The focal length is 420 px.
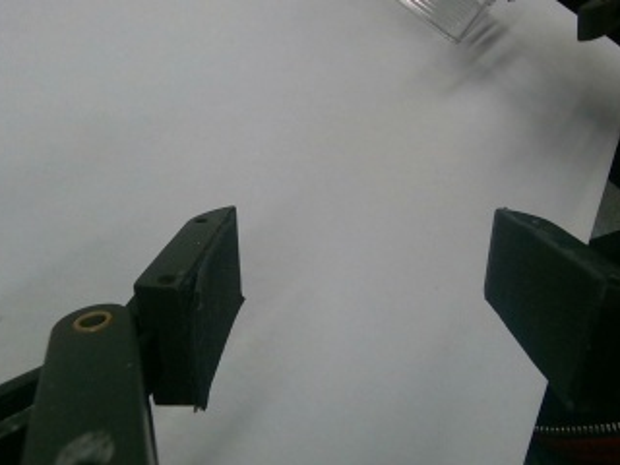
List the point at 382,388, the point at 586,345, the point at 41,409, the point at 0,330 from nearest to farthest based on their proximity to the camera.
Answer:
the point at 41,409
the point at 586,345
the point at 0,330
the point at 382,388

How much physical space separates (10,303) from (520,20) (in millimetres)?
466

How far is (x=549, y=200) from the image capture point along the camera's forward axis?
27.6 centimetres

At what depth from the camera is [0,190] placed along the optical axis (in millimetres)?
163

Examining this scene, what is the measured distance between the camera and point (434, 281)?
8.20 inches

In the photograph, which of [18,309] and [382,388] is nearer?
[18,309]

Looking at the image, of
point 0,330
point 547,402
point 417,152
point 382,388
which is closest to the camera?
point 0,330

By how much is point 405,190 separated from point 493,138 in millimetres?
102

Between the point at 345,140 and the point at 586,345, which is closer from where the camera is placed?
the point at 586,345

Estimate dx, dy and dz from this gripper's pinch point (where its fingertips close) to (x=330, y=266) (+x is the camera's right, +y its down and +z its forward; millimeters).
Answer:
(-4, 14, 82)

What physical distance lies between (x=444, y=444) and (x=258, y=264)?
0.106m

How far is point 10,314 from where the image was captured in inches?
5.63

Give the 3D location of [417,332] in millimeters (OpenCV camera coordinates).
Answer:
(49, 45, 190)

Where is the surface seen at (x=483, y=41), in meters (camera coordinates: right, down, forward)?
(0.150, -0.166, 0.358)

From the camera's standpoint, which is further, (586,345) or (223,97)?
(223,97)

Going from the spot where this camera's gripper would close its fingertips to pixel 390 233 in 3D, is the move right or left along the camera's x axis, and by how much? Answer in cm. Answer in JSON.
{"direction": "right", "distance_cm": 2.8}

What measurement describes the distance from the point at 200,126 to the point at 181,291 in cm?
15.7

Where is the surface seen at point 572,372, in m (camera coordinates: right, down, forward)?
(0.049, 0.026, 0.076)

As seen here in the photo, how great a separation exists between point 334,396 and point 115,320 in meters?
0.113

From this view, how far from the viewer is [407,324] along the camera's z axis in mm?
191

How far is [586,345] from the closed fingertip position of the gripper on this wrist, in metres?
0.056

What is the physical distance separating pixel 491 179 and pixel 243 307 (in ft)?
0.603

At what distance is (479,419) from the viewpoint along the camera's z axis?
178mm

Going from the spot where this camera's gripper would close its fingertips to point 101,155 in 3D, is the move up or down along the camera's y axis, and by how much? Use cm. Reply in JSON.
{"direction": "up", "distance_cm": 3.5}

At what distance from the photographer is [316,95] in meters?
0.251

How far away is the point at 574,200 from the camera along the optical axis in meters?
0.286

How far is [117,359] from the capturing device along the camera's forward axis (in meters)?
0.061
